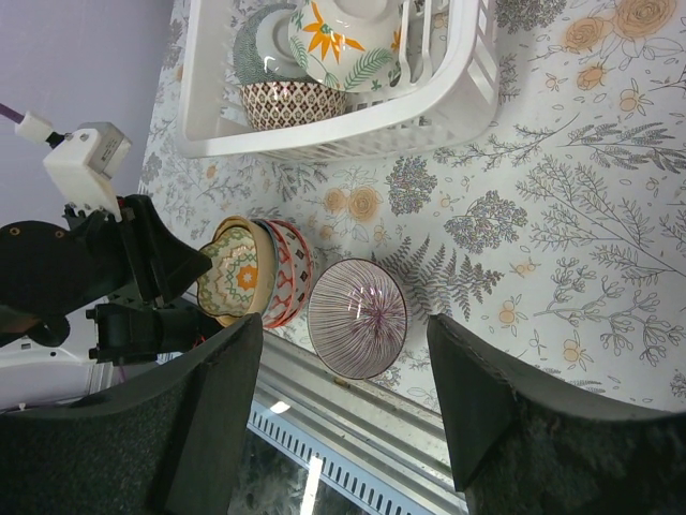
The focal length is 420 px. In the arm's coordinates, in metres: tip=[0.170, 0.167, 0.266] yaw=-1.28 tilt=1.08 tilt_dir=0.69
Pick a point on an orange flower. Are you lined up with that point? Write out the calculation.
Orange flower: pixel (325, 37)
Going straight down, the gripper lands at: (529, 303)
Offset right in the picture ≈ -0.138 m
Offset up in the picture ≈ 0.237 m
Picture right, in the arm's axes = (cos(yaw), sin(yaw)) = (cos(-1.28), sin(-1.28)) = (0.287, -0.958)
Picture up, in the arm's axes = (-sin(yaw), cos(yaw)) = (0.958, 0.287)
Move = offset right × picture right + offset up × picture up = -0.138 × (0.287, -0.958) + 0.237 × (0.958, 0.287) = (0.187, 0.200) m
Goal = tip + move = (0.170, 0.167) + (0.187, 0.200) = (0.357, 0.367) m
Length of the move = √(0.187² + 0.200²) = 0.274 m
Lined up (within 0.02 m)? 0.274 ≥ 0.02, so no
